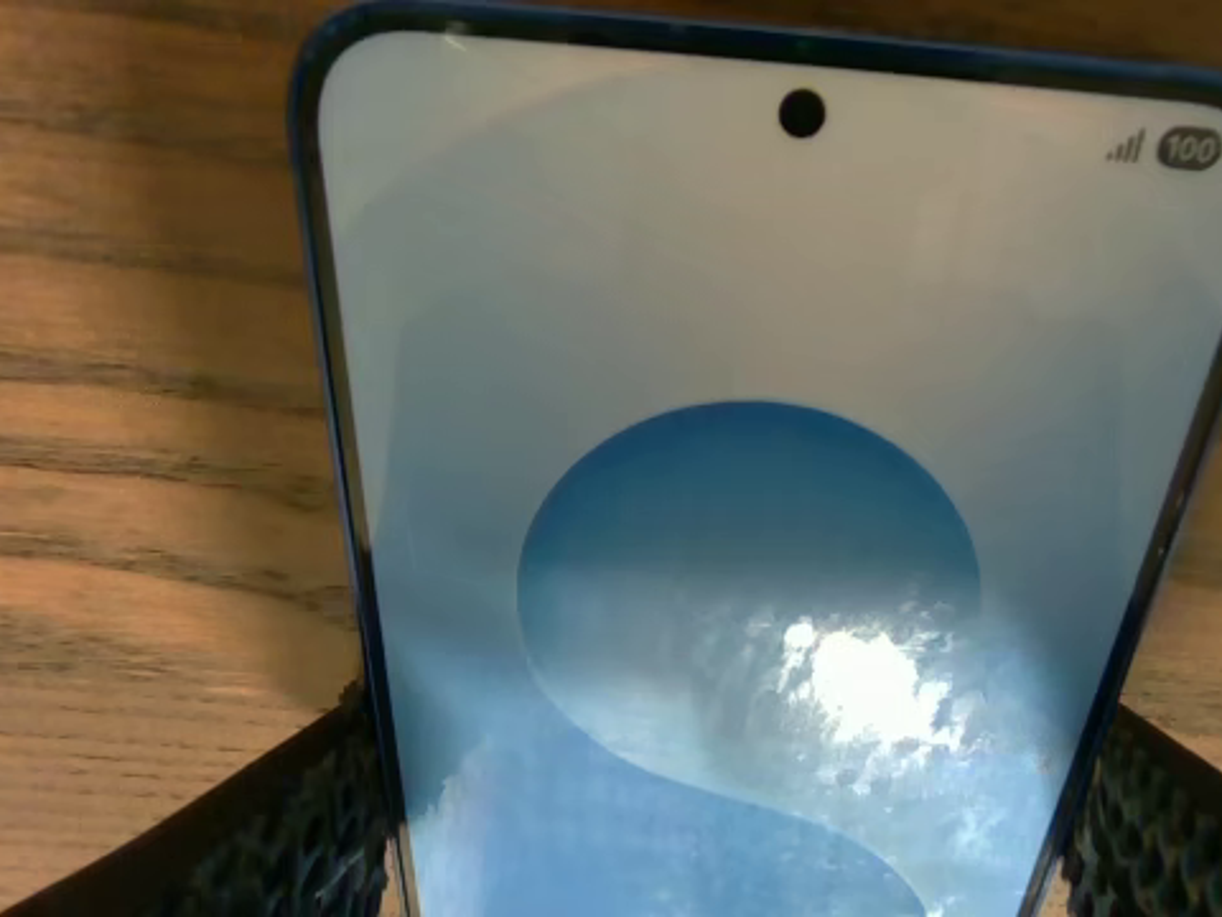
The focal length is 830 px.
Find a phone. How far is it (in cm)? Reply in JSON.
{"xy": [785, 296], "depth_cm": 6.7}
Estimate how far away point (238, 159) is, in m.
0.07
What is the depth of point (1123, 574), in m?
0.08
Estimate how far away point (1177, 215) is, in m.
0.07
